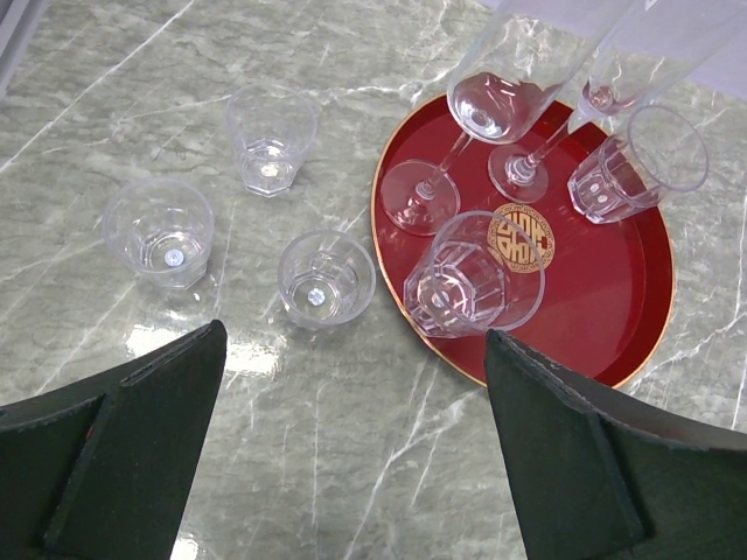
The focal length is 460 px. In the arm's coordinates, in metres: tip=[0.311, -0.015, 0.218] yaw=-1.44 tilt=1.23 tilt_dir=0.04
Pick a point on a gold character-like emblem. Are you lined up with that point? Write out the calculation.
Gold character-like emblem: at (507, 244)
Going straight down, the gripper lands at: (289, 394)
Offset right in the picture: about 0.148 m
Offset up in the picture: about 0.111 m
Picture right, in the arm's axes = (cos(yaw), sin(yaw)) = (cos(-1.44), sin(-1.44)) = (0.130, -0.991)
Picture up, in the arm's axes = (-sin(yaw), cos(yaw)) = (0.991, 0.130)
Move = offset right * picture right + offset up * picture up = 0.148 * (0.130, -0.991) + 0.111 * (0.991, 0.130) = (0.129, -0.132) m
Target = tip + move = (0.311, -0.015) + (0.129, -0.132) = (0.440, -0.147) m
Distance to move = sqrt(0.129^2 + (-0.132)^2) = 0.185 m
Lined up (within 0.02 m)? 0.185 >= 0.02, so no
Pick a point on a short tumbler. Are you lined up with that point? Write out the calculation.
Short tumbler: at (159, 222)
Going straight down, the gripper lands at: (289, 394)
Offset right in the picture: about -0.108 m
Offset up in the picture: about 0.121 m
Picture right, in the arm's axes = (cos(yaw), sin(yaw)) = (cos(-1.44), sin(-1.44)) = (0.130, -0.991)
Picture up, in the arm's axes = (-sin(yaw), cos(yaw)) = (0.991, 0.130)
Move = offset right * picture right + offset up * picture up = -0.108 * (0.130, -0.991) + 0.121 * (0.991, 0.130) = (0.106, 0.123) m
Target = tip + move = (0.311, -0.015) + (0.106, 0.123) = (0.417, 0.108) m
Distance to move = sqrt(0.106^2 + 0.123^2) = 0.162 m
Lined up (within 0.02 m)? 0.162 >= 0.02, so no
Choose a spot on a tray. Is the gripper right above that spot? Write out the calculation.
Tray: at (600, 320)
Going straight down, the gripper lands at: (289, 394)
Offset right in the picture: about 0.278 m
Offset up in the picture: about 0.077 m
Picture right, in the arm's axes = (cos(yaw), sin(yaw)) = (cos(-1.44), sin(-1.44)) = (0.130, -0.991)
Picture up, in the arm's axes = (-sin(yaw), cos(yaw)) = (0.991, 0.130)
Move = offset right * picture right + offset up * picture up = 0.278 * (0.130, -0.991) + 0.077 * (0.991, 0.130) = (0.112, -0.265) m
Target = tip + move = (0.311, -0.015) + (0.112, -0.265) = (0.423, -0.280) m
Distance to move = sqrt(0.112^2 + (-0.265)^2) = 0.288 m
Lined up (within 0.02 m)? 0.288 >= 0.02, so no
